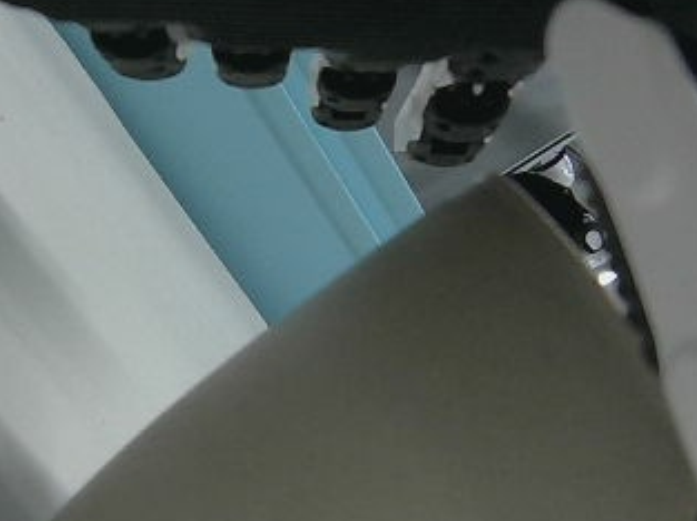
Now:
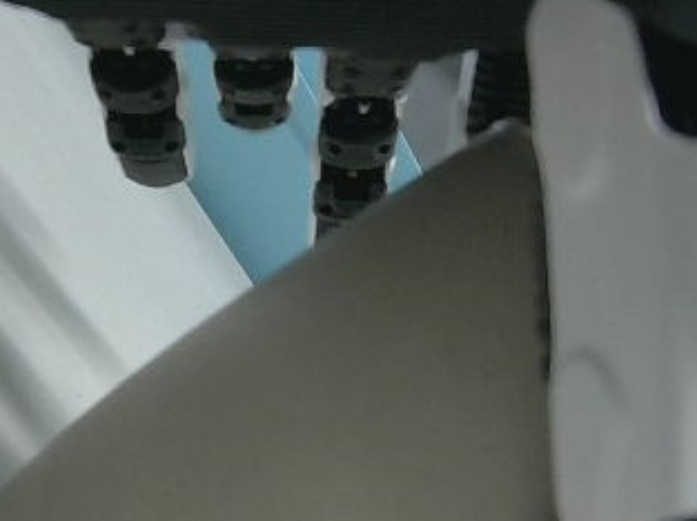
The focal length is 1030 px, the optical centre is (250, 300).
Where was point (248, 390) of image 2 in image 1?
[284, 443]
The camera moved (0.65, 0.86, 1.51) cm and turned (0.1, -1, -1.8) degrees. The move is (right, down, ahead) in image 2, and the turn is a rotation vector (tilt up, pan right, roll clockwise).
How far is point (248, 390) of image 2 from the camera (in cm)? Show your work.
Match in image 1: (284, 443)
Lens distortion: small
With the camera's turn undone = (284, 443) rotated by (-0.1, 1, 1.8) degrees = (297, 446)
Parallax in y = 446 − 390 = 56 px
Pixels from centre = 446 − 300 = 146 px
Depth = (focal length × move down − pixels from centre × move ahead) ÷ parallax = (1030 × 0.86 − 146 × 1.51) ÷ 56 = (885.8 − 220.46) ÷ 56 = 665.34 ÷ 56 = 11.9 cm
